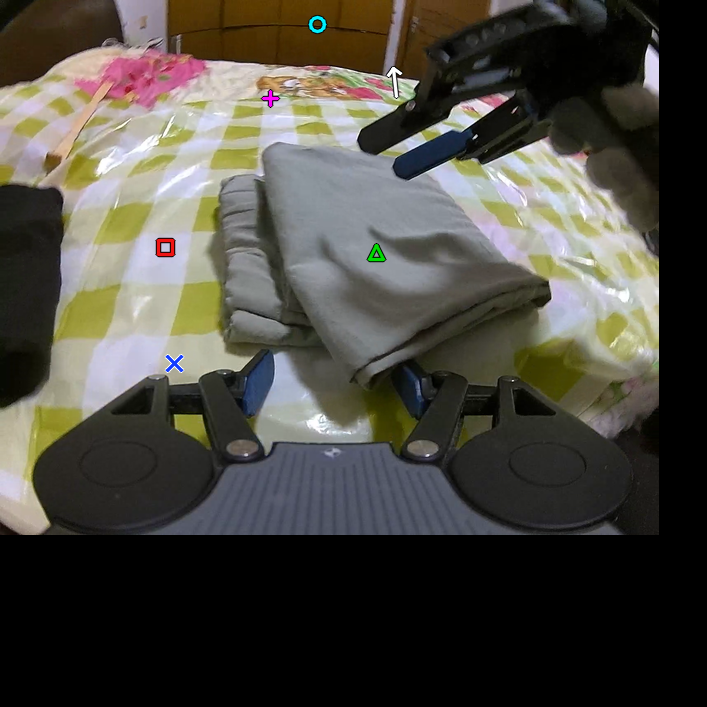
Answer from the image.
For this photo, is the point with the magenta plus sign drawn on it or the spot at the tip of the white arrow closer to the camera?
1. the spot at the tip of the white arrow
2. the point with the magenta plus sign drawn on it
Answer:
2. the point with the magenta plus sign drawn on it
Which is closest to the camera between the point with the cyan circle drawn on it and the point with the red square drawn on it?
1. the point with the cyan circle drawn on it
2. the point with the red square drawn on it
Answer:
2. the point with the red square drawn on it
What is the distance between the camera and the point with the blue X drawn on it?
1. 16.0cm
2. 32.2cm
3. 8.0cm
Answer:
1. 16.0cm
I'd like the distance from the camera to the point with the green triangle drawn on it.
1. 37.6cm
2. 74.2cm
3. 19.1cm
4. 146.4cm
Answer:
3. 19.1cm
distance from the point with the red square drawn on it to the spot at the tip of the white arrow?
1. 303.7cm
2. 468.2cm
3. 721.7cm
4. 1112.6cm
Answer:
1. 303.7cm
